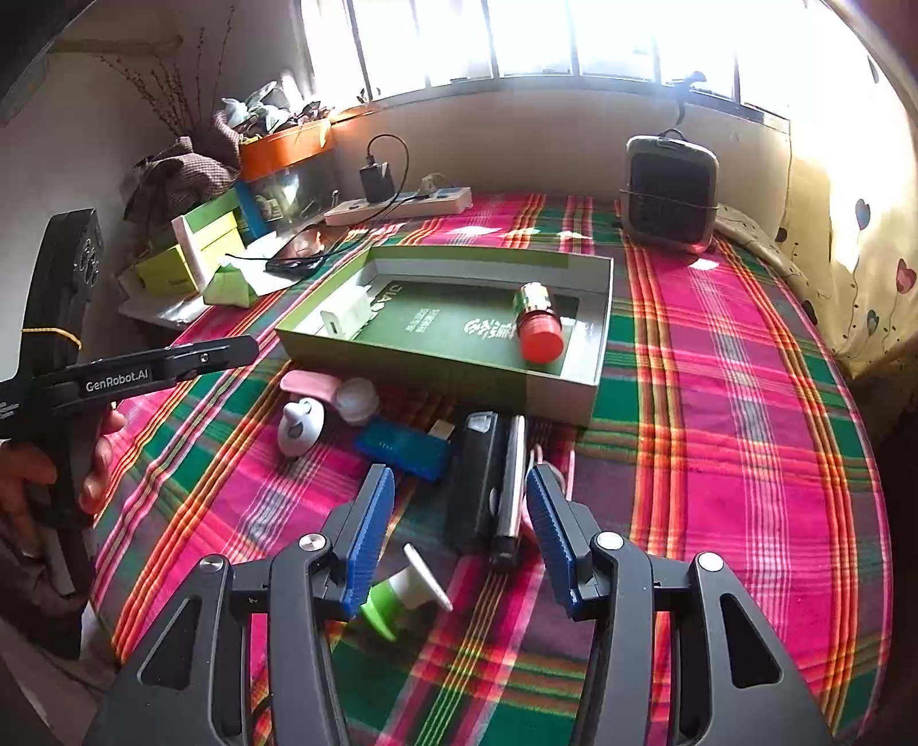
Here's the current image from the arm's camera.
Operator: Does the red cap located at [540, 330] measure wider than 12 mm across? Answer in JSON.
Robot: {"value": true}
Operator: The plaid cloth located at [724, 439] — depth (mm)? Answer in JSON.
Robot: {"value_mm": 166}
